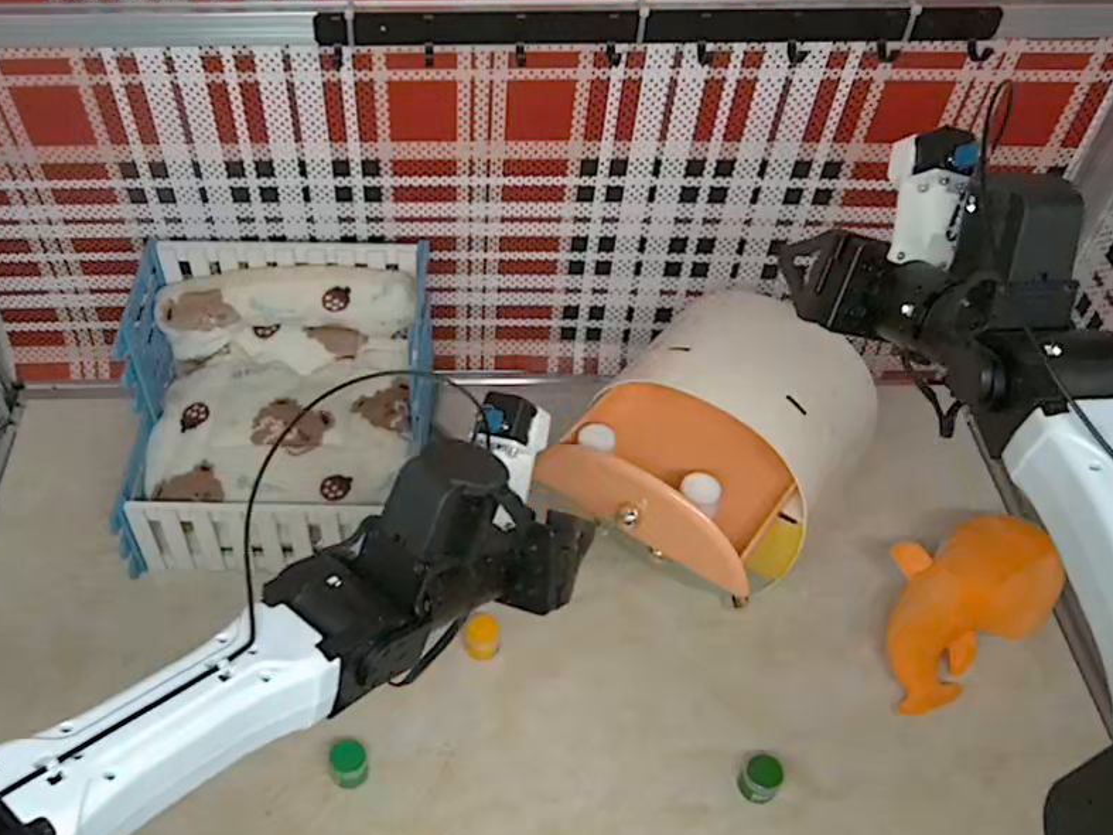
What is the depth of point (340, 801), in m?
0.917
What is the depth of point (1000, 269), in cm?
61.1
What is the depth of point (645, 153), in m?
1.056
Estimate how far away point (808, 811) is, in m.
0.902
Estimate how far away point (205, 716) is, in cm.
50.9
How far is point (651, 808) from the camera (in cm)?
90.7
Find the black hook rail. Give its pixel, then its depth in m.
(335, 33), 0.898 m
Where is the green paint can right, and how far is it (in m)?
(762, 780), 0.897 m
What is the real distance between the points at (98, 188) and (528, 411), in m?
0.630
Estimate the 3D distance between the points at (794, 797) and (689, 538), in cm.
27.6
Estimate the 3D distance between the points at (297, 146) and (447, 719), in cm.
58.8
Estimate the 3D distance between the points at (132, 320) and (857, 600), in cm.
78.3
